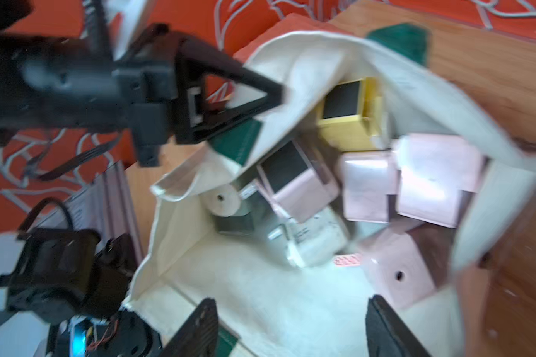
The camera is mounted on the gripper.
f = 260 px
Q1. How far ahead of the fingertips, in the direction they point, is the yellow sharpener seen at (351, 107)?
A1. about 19.9 centimeters

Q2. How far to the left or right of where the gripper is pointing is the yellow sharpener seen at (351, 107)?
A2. right by 5.7 centimeters

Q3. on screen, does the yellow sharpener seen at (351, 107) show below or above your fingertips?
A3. above

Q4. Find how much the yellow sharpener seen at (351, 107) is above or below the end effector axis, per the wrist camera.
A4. up by 1.7 centimeters

